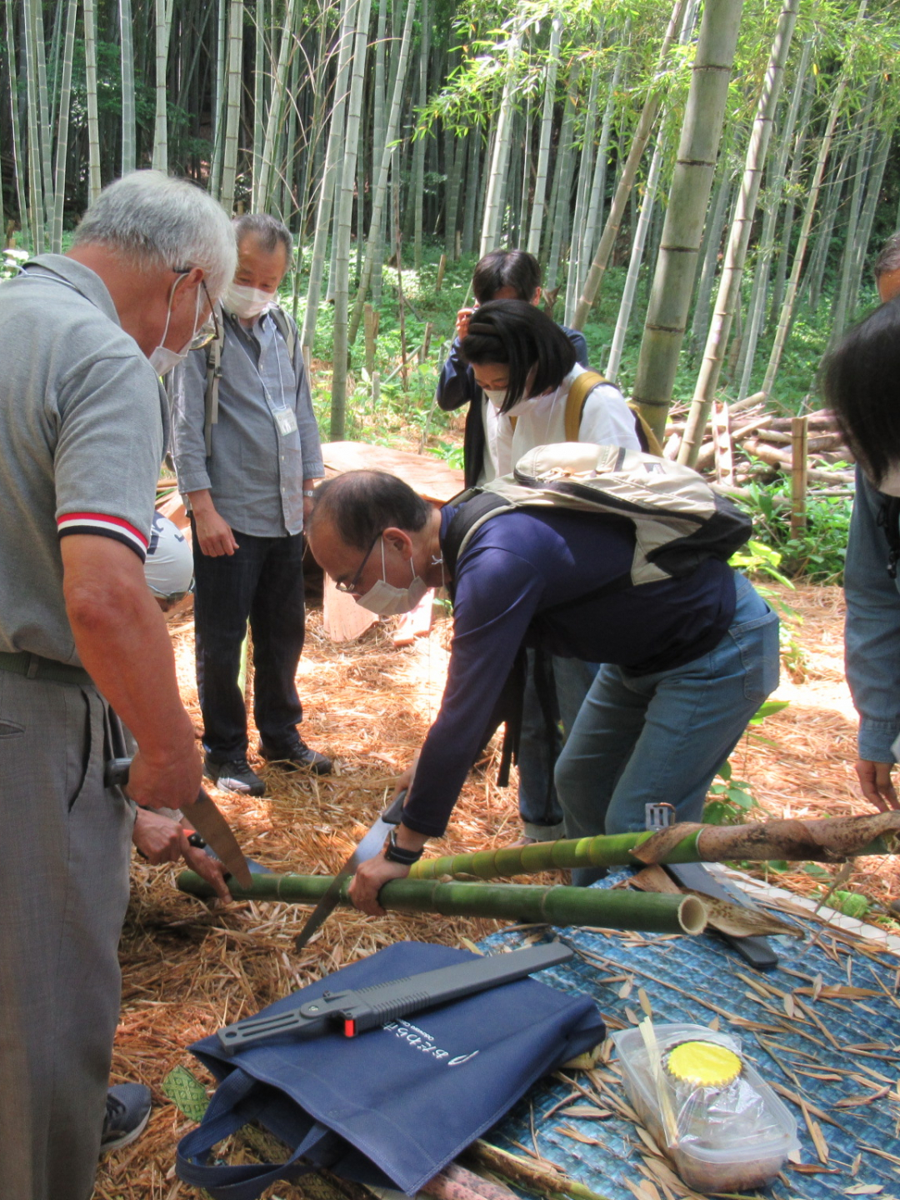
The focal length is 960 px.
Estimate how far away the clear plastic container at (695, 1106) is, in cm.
138.7
